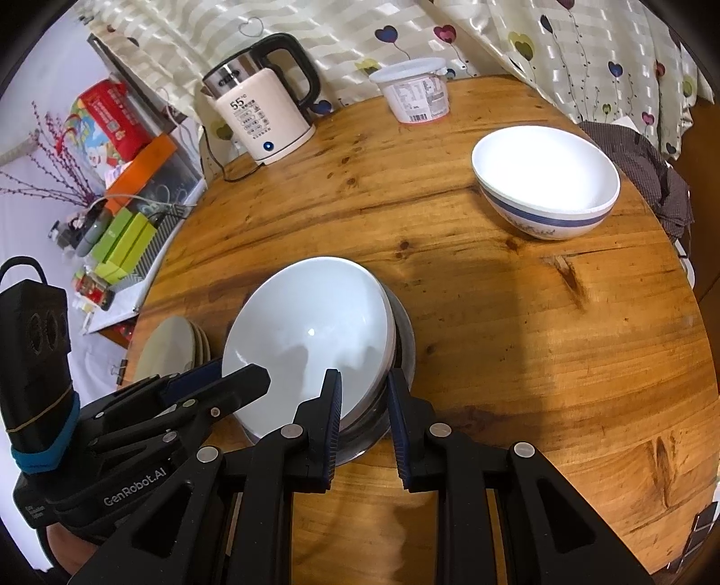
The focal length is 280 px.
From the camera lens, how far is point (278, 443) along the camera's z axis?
0.237 ft

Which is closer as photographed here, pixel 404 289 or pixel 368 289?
pixel 368 289

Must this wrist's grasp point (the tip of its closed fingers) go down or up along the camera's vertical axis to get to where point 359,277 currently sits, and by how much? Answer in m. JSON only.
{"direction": "up", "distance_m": 0.052}

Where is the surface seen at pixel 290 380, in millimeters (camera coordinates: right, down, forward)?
(-47, 51, 179)

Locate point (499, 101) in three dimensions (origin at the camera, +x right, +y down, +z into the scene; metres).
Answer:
(0.225, -0.329, 0.312)

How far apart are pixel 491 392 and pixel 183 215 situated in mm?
773

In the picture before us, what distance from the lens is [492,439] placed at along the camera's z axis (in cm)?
13.4

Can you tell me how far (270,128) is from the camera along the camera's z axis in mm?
416

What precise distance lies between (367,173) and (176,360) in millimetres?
312

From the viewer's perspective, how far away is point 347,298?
169 millimetres

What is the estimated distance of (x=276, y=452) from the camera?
6.8 cm

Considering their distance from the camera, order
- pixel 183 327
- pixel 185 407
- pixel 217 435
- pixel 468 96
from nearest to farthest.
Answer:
pixel 185 407 → pixel 217 435 → pixel 183 327 → pixel 468 96

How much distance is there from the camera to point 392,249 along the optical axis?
235mm

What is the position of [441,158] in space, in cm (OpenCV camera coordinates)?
(9.5, -17.0, 27.7)

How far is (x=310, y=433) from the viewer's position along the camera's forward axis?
8.0cm

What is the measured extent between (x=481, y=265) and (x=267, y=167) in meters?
0.456

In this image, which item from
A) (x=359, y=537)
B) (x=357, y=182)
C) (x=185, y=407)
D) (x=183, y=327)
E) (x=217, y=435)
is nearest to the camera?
(x=185, y=407)

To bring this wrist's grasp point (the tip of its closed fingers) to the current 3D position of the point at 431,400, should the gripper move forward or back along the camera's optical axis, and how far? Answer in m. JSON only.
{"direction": "forward", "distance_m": 0.032}

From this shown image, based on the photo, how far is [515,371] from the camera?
0.483ft

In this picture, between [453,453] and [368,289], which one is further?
[368,289]

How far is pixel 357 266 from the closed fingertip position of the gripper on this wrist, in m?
0.063

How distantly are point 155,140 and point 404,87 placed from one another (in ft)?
2.279

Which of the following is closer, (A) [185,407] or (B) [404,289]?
(A) [185,407]

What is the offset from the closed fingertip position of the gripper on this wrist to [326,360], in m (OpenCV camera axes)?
(-0.023, 0.000, 0.050)

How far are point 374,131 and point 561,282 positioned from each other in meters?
0.362

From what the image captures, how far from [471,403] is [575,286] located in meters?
0.112

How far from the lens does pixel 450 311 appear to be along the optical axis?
18.6cm
